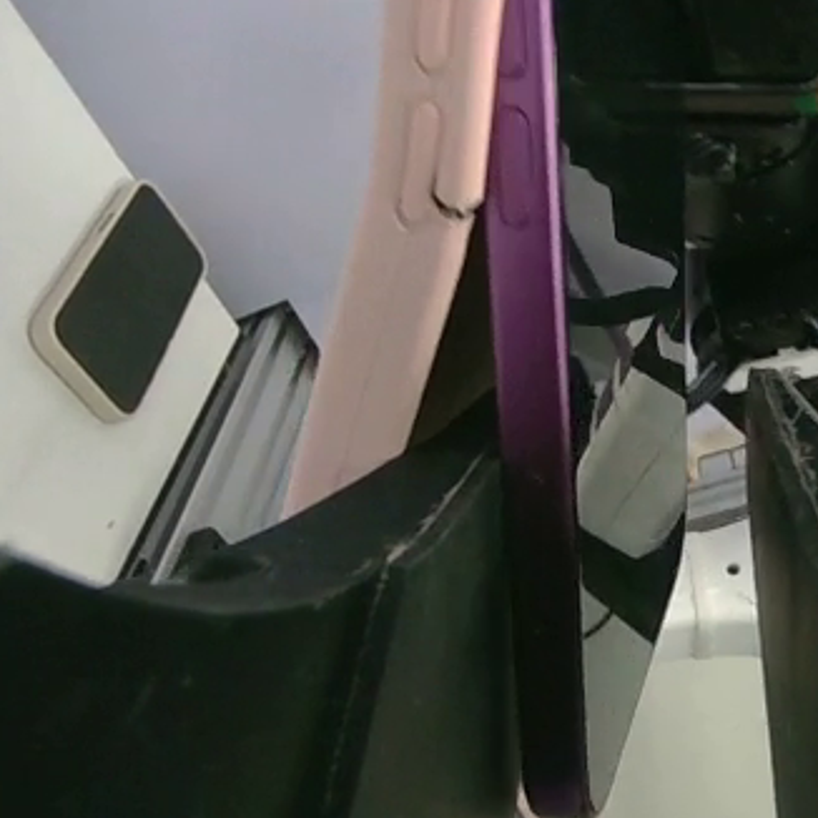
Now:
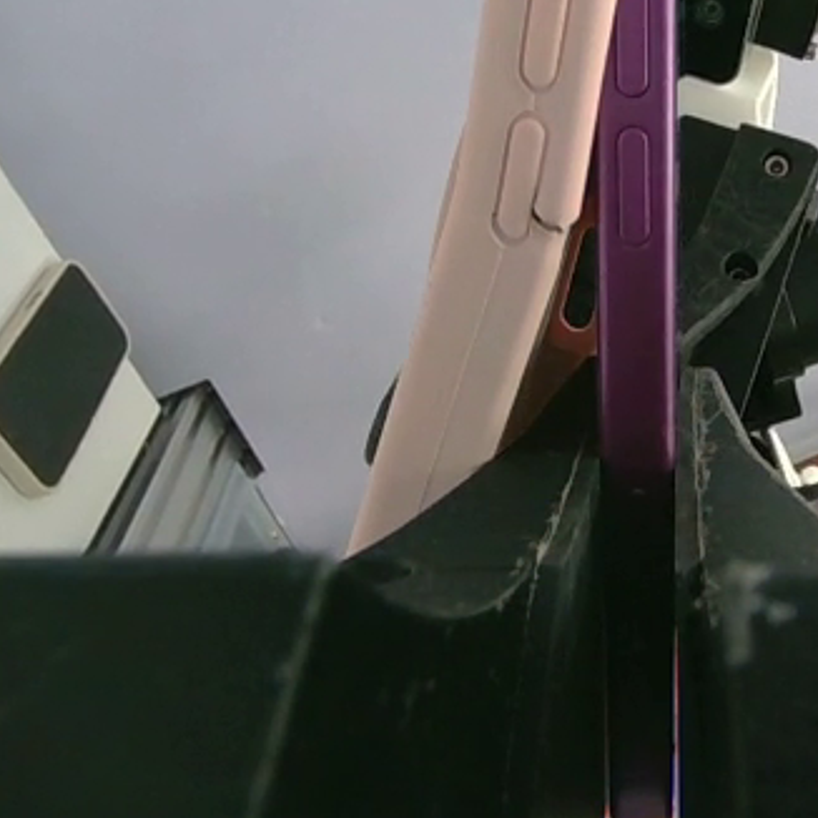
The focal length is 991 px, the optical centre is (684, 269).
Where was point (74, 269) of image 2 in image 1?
[146, 190]
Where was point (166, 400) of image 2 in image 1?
[245, 321]
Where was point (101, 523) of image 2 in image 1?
[182, 449]
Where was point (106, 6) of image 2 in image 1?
out of view
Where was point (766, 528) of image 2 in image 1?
on the gripper
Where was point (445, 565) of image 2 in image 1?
on the gripper
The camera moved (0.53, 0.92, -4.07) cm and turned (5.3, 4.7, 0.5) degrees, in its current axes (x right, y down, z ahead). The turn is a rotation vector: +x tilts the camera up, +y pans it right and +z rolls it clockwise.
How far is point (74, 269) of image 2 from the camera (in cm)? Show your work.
In image 1: (146, 190)
Lens distortion: too large to triangulate
Estimated depth ~ 61.1 cm
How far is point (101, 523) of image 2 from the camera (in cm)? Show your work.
In image 1: (182, 449)
Lens distortion: too large to triangulate
Estimated depth ~ 58.7 cm
